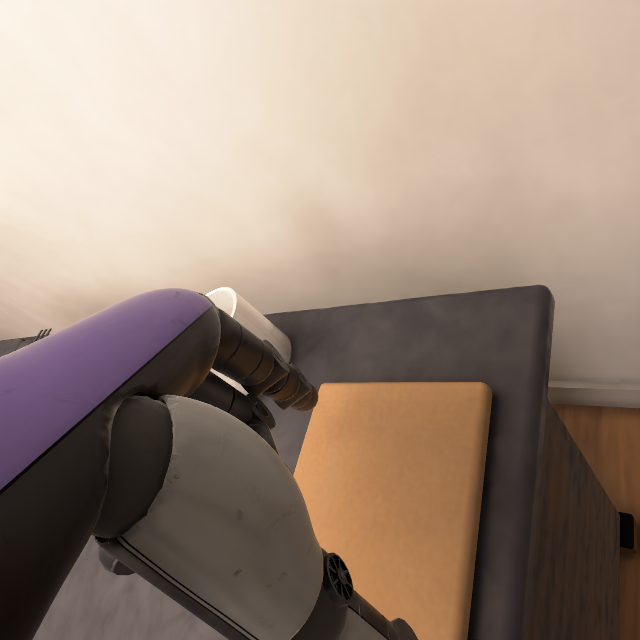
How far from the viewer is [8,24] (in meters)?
0.58

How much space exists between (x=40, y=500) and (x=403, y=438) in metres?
0.28

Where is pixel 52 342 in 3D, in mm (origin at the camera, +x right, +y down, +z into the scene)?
(-75, 6, 122)

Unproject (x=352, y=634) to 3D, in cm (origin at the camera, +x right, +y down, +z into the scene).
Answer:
(1.1, 11.0, 15.2)

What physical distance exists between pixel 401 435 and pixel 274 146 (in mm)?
457

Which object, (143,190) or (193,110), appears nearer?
(193,110)

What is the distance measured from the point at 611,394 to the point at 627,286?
1.173 ft

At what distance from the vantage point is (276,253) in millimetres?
857

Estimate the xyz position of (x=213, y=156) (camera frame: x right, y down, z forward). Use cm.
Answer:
(-16.5, -25.3, 67.5)

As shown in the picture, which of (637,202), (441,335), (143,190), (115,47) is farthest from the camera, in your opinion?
(143,190)

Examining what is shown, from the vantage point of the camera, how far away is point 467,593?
0.26 m

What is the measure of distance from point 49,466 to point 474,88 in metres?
0.51

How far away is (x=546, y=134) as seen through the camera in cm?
48.1

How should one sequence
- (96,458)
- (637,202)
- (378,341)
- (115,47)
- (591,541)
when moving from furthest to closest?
(591,541) → (115,47) → (637,202) → (378,341) → (96,458)

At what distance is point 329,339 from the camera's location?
46.9cm

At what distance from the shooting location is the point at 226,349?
23.0 centimetres

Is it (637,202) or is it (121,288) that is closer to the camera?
(637,202)

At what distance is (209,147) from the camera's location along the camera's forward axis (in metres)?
0.66

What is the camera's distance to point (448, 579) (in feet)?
0.86

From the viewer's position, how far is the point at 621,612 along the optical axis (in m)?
0.76

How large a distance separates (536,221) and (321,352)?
35.8 centimetres

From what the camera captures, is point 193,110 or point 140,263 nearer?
point 193,110

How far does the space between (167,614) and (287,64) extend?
22.97 inches
